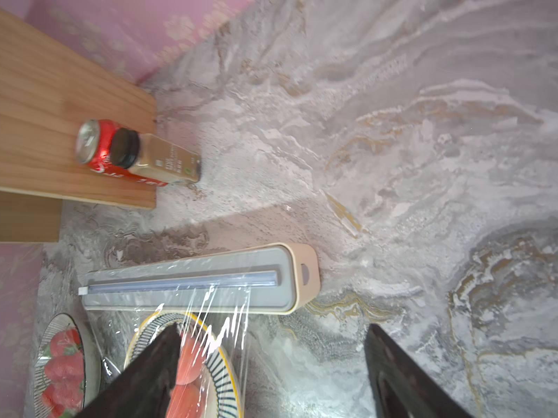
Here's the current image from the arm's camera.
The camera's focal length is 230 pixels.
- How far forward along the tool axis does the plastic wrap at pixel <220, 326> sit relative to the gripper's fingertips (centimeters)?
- 14 centimeters.
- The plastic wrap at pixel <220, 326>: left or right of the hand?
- Left.
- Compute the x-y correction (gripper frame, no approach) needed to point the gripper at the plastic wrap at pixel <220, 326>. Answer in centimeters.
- Left: 6 centimeters and down: 17 centimeters.
